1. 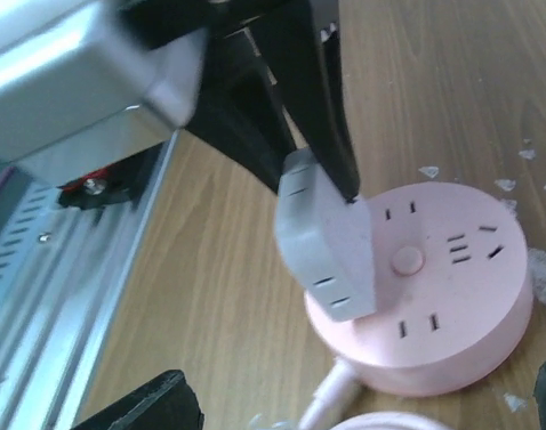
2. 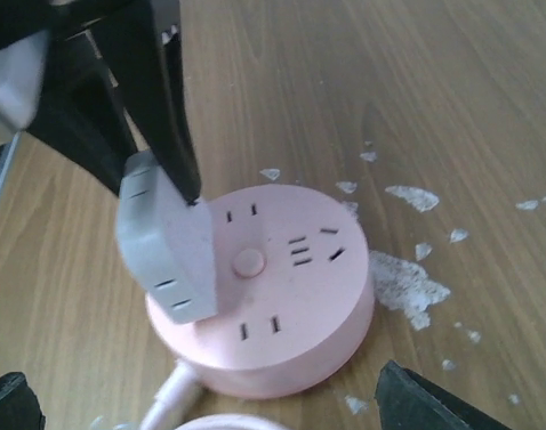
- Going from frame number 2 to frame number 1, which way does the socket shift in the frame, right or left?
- Right
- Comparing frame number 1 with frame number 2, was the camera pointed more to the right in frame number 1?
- No
